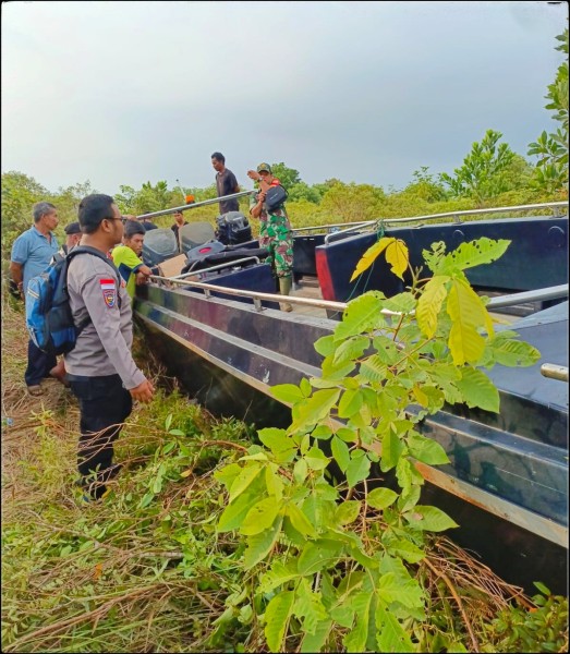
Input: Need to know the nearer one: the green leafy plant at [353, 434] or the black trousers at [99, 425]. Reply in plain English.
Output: It's the green leafy plant.
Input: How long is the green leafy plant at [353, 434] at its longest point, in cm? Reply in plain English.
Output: I'd say 162 centimeters.
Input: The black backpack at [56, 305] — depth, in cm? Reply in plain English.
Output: About 399 centimeters from the camera.
